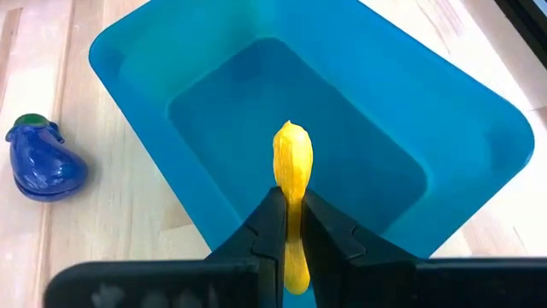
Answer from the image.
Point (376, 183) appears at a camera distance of 17 centimetres.
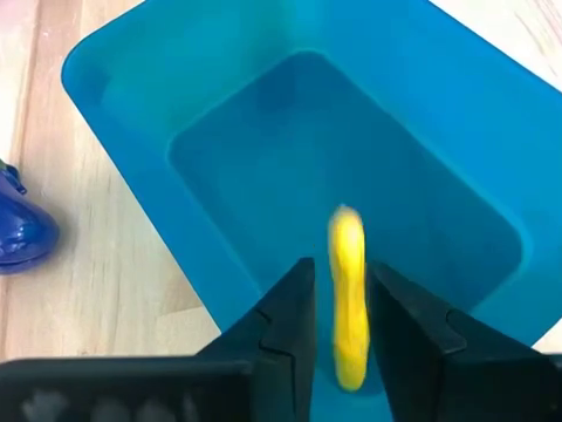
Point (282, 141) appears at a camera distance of 20 centimetres.
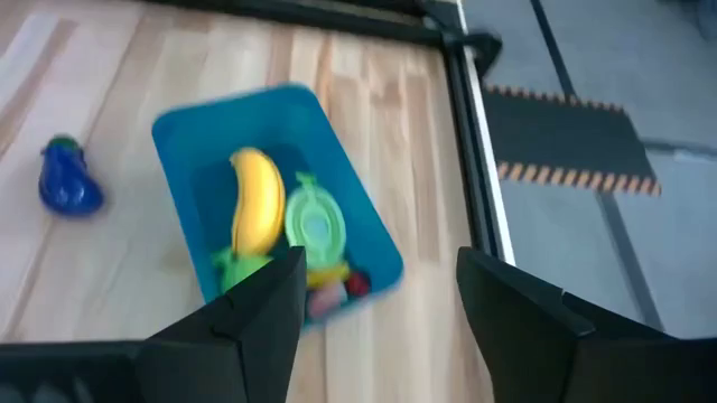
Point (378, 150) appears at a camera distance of 37 centimetres.
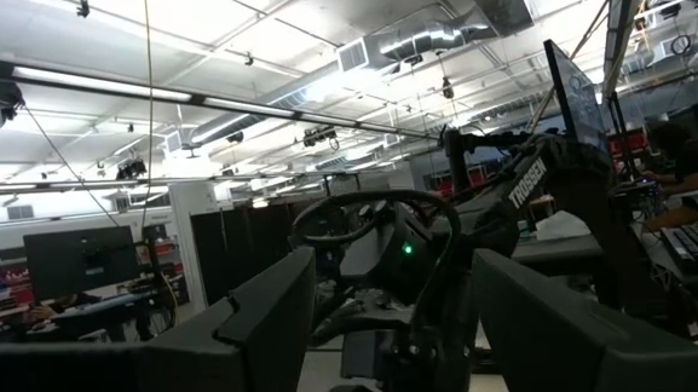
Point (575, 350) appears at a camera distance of 6 centimetres.
